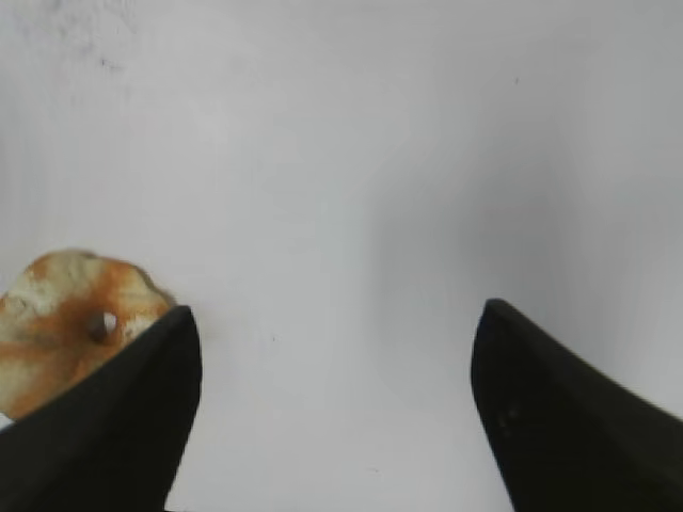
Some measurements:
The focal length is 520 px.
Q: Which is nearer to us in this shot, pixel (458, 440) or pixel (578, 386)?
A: pixel (578, 386)
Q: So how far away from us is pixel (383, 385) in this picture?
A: 304 millimetres
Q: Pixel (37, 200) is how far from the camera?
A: 300 millimetres
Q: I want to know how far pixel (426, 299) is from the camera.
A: 296 millimetres
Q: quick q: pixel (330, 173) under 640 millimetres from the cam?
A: yep
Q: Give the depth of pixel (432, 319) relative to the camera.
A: 297 millimetres
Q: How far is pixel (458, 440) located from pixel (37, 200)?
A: 278 millimetres
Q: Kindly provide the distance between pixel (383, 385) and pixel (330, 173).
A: 126 millimetres
